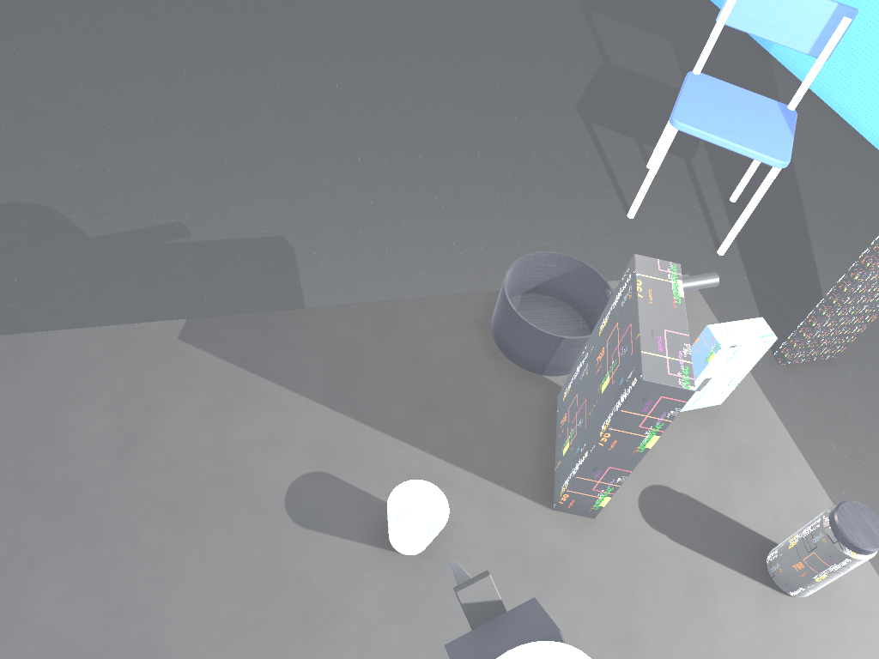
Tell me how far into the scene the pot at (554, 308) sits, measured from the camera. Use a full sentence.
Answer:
The distance from the camera to the pot at (554, 308) is 45.0 inches.
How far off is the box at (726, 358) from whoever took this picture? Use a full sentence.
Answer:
The camera depth at the box at (726, 358) is 37.8 inches.
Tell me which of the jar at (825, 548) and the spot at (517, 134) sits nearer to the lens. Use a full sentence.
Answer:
Comparing how far the jar at (825, 548) and the spot at (517, 134) are from the camera, the nearer is the jar at (825, 548).
